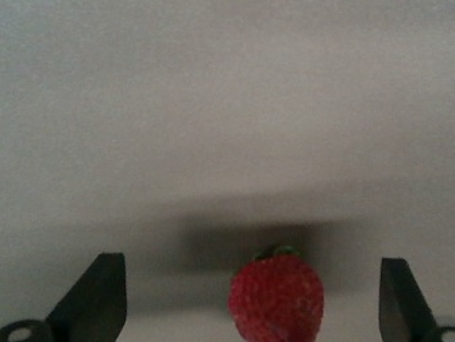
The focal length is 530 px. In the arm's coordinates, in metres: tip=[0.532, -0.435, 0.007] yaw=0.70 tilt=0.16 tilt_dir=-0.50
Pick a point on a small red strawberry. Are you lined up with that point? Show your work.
Small red strawberry: pixel (276, 292)
Where the gripper would land: (252, 294)
Offset right in the image ≈ 0.007 m
Offset up in the image ≈ 0.007 m
Image right, in the arm's axes = (cos(yaw), sin(yaw)) = (cos(0.70), sin(0.70)) = (0.765, 0.644)
Image up, in the arm's axes = (-sin(yaw), cos(yaw)) = (-0.644, 0.765)
Move = offset right * image right + offset up * image up = 0.007 * (0.765, 0.644) + 0.007 * (-0.644, 0.765) = (0.001, 0.010) m
New position = tip + move = (0.532, -0.435) + (0.001, 0.010) = (0.533, -0.425) m
Length of the move = sqrt(0.001^2 + 0.010^2) = 0.010 m
Lined up (within 0.02 m)? 0.010 < 0.02, so yes
